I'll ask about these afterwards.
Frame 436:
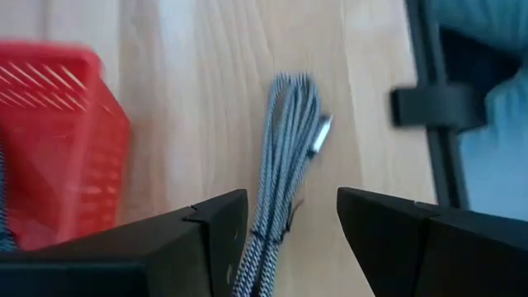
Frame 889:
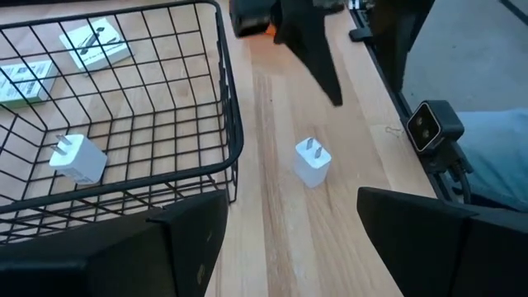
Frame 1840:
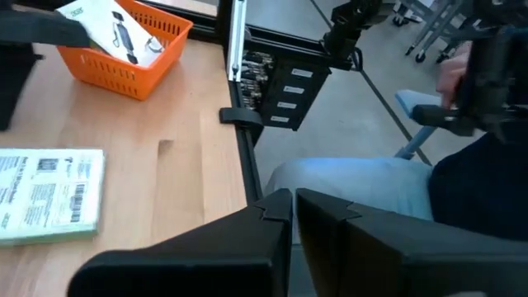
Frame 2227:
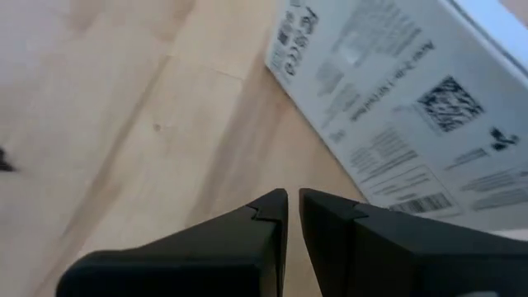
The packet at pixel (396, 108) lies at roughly 3.5in from the camera.
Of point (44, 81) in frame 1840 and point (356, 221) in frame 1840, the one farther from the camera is point (44, 81) in frame 1840.
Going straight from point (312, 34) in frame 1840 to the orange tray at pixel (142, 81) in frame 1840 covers 113.1in.
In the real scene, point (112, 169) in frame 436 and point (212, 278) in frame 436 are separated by 3.6in, point to point.
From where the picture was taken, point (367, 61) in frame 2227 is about 3.5in away.
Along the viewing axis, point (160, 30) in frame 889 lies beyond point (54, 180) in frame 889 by 6.6in.
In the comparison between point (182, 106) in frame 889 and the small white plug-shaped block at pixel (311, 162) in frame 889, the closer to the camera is the small white plug-shaped block at pixel (311, 162) in frame 889.
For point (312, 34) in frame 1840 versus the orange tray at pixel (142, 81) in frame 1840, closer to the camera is the orange tray at pixel (142, 81) in frame 1840.
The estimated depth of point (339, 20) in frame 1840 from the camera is 20.3in.
